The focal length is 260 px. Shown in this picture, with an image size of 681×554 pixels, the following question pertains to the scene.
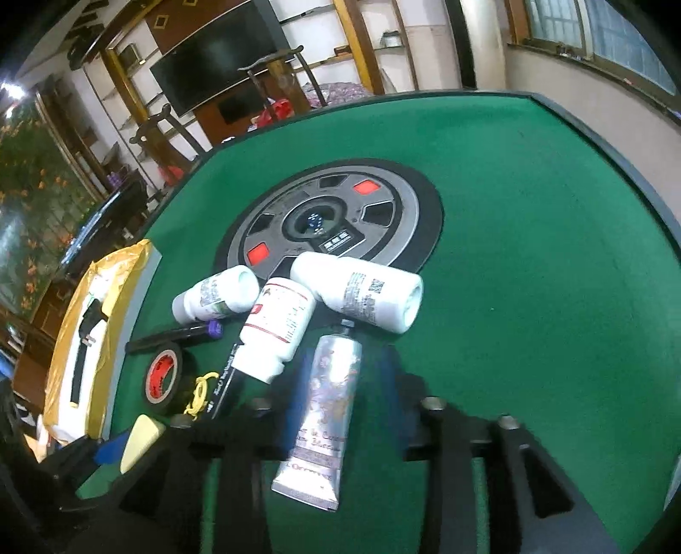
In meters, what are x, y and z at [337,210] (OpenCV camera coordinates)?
(-0.005, -0.074, 0.239)

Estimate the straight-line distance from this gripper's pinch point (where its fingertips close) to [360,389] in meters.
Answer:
0.02

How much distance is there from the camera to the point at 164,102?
63.14 inches

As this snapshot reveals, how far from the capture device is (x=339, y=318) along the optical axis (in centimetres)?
16.8

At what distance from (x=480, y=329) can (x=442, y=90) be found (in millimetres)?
539

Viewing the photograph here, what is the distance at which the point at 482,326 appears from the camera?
0.14 meters

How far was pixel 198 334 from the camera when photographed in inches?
7.15

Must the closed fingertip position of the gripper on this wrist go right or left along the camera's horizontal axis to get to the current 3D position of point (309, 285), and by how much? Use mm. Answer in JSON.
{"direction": "left", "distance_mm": 20}

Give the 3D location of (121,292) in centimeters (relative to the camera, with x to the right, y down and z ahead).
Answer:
(-25.4, 0.2, 22.3)

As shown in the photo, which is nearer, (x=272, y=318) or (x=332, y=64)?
(x=272, y=318)

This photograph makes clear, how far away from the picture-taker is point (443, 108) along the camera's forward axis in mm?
351

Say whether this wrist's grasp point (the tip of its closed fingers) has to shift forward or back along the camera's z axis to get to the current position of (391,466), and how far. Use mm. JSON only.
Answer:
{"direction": "back", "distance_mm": 21}

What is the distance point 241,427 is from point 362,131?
1.337ft

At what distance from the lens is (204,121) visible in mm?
1848

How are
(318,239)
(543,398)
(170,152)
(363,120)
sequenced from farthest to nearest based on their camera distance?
(170,152), (363,120), (318,239), (543,398)

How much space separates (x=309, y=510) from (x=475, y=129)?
43.4 centimetres

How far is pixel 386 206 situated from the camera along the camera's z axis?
0.729 ft

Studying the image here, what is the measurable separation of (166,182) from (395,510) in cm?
303.0

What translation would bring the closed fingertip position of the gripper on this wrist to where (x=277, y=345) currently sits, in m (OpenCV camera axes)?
(-0.035, -0.007, 0.005)

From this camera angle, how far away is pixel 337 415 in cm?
11.8

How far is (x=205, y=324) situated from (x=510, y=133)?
0.42 metres

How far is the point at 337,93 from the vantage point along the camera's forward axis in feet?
4.72

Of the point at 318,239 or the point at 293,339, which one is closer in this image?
the point at 293,339

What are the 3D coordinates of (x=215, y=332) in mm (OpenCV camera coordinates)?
(-96, 32, 181)

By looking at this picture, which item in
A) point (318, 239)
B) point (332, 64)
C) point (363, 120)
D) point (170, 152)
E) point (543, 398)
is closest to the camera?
point (543, 398)

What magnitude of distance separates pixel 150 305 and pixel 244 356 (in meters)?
0.21

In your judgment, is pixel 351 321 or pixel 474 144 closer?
pixel 351 321
